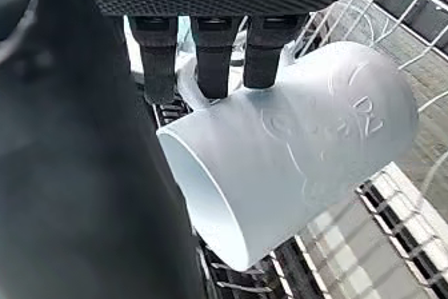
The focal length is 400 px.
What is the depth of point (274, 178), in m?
0.138
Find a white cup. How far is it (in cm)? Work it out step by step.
Pixel: (262, 159)
Edge pixels: (268, 89), (327, 207)
Apparent size = √((327 − 268)² + (207 − 89)²) = 132 px
Actual size ≈ 4.9 cm
Depth = focal length × actual size ÷ apparent size = 400 × 4.9 ÷ 132 = 14.8 cm
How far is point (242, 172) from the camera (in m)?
0.135
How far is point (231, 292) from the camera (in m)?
0.400
